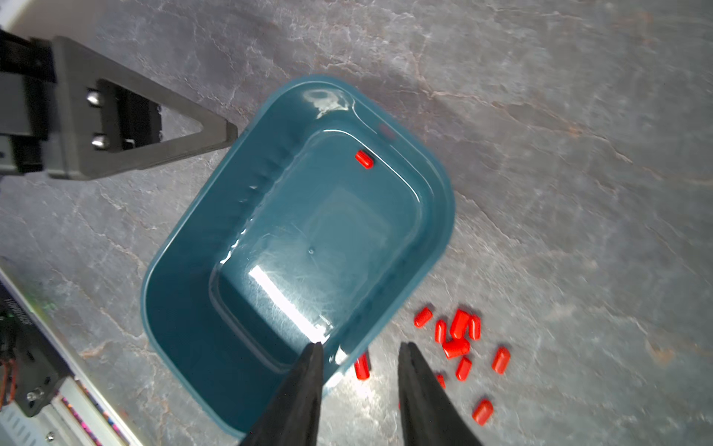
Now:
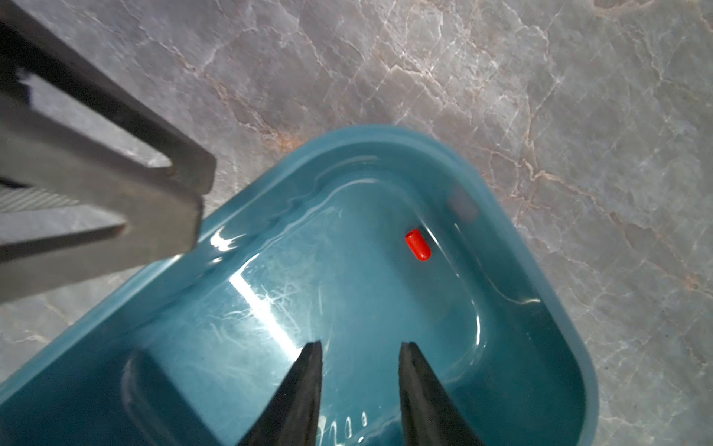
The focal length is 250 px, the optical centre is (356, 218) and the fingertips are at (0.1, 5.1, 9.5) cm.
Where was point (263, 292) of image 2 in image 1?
[280, 217]
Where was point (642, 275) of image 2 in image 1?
[533, 137]
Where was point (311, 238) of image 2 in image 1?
[299, 175]
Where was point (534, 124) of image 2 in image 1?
[420, 66]
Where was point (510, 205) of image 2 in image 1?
[420, 119]
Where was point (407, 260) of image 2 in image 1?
[360, 171]
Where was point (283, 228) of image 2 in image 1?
[282, 171]
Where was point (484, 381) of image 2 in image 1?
[426, 235]
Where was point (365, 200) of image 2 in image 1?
[327, 142]
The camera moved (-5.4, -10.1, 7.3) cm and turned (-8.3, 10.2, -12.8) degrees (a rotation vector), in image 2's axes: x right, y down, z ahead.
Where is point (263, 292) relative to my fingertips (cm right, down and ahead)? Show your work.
In image 1: (280, 217)
Lens distortion: small
Without the rotation = (280, 217) rotated by (8.3, -10.2, 12.8) degrees = (233, 155)
Shift in y = 155 - 292 = -137 px
Pixels from centre = 155 - 218 = -63 px
Depth = (focal length * move down - pixels from centre * move ahead) / shift = (250 * (-10.1) - (-63) * 7.3) / (-137) = (-2525 - (-459.9)) / (-137) = -2065.1 / (-137) = 15.1 cm
Right of the camera: about -5.6 cm
Down from the camera: about 4.1 cm
Offset = (right, down, depth) - fingertips = (-5.6, 4.1, 15.1) - (0.1, 5.1, 9.5) = (-5.7, -1.0, 5.6) cm
Between the fingers? no
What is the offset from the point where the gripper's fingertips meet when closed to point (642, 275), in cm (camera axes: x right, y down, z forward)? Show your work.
In image 1: (533, 137)
Lens distortion: small
Without the rotation = (533, 137) rotated by (8.3, -10.2, 12.8) degrees = (495, 141)
Shift in x = 495 - 642 = -147 px
Pixels from centre = 495 - 356 = 139 px
Depth = (focal length * move right - pixels from centre * move ahead) / shift = (250 * (-5.4) - 139 * 7.3) / (-147) = (-1350 - 1014.7) / (-147) = -2364.7 / (-147) = 16.1 cm
Right of the camera: about 18.5 cm
Down from the camera: about 3.5 cm
Offset = (right, down, depth) - fingertips = (18.5, 3.5, 16.1) - (0.1, 5.1, 9.5) = (18.4, -1.6, 6.6) cm
Between the fingers? no
